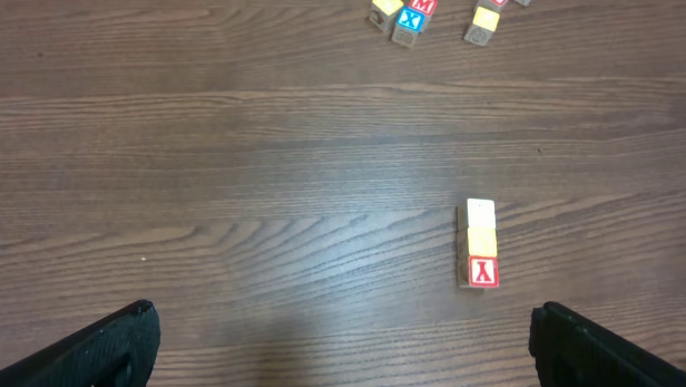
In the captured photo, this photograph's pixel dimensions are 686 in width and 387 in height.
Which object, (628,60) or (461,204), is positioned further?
(628,60)

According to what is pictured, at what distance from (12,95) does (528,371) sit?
63.8cm

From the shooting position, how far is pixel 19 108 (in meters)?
0.401

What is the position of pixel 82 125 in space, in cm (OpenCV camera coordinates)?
(-29.3, -7.7, 40.2)

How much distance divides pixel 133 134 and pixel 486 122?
0.417m

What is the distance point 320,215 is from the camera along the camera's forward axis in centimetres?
39.5

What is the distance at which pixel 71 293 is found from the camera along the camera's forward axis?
1.153 feet

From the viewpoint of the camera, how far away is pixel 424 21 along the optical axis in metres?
0.458

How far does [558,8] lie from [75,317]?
70.6 centimetres

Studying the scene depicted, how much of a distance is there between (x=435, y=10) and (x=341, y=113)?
0.686 feet

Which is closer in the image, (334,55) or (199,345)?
(199,345)

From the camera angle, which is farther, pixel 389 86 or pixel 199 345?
pixel 389 86

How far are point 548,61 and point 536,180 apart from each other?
6.91 inches

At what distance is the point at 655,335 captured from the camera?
389mm

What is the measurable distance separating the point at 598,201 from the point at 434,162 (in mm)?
203

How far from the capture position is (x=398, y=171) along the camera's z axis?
0.418m

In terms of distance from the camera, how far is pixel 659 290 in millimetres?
404

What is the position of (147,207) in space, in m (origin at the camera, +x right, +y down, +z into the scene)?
(-0.208, 0.015, 0.382)

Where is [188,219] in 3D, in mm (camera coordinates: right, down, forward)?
(-164, 27, 382)

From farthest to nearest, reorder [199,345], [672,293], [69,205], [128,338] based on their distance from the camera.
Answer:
[672,293], [69,205], [199,345], [128,338]

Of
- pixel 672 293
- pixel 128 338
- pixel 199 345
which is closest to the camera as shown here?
pixel 128 338

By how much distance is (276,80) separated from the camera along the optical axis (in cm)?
43.9

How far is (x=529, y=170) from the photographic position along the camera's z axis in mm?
433
